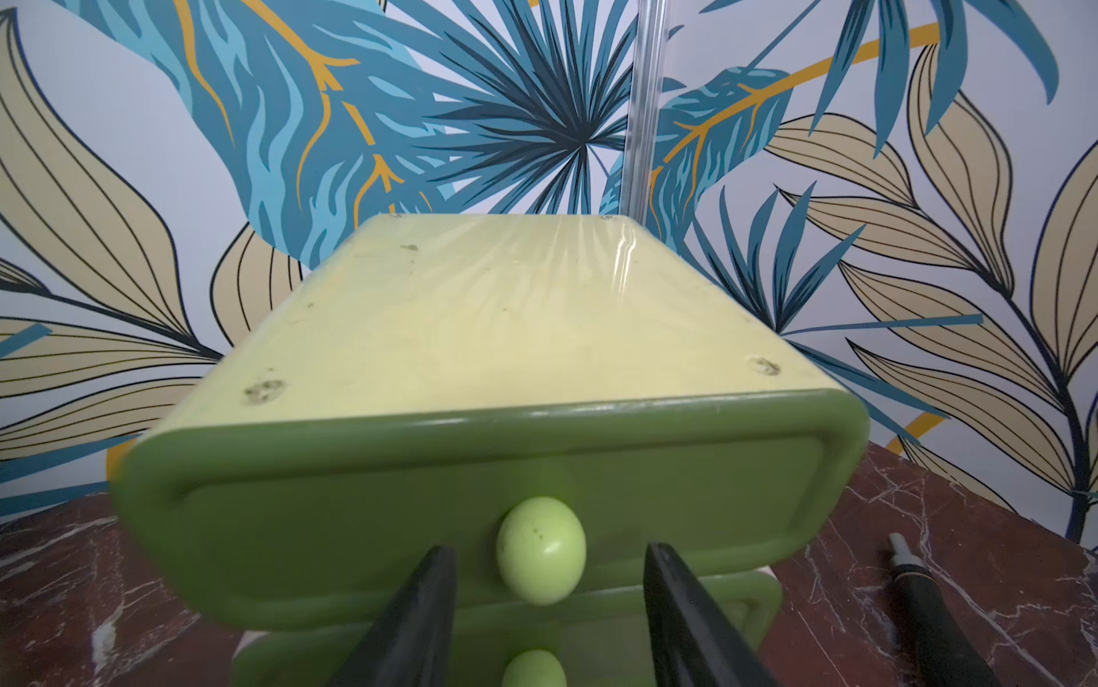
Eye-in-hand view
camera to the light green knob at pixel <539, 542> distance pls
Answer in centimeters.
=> 9.5 centimeters
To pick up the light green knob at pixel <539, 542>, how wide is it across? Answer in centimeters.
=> 2.3 centimeters
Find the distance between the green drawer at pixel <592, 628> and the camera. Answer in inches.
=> 5.3 inches
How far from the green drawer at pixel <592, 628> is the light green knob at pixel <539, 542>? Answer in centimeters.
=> 6.4 centimeters
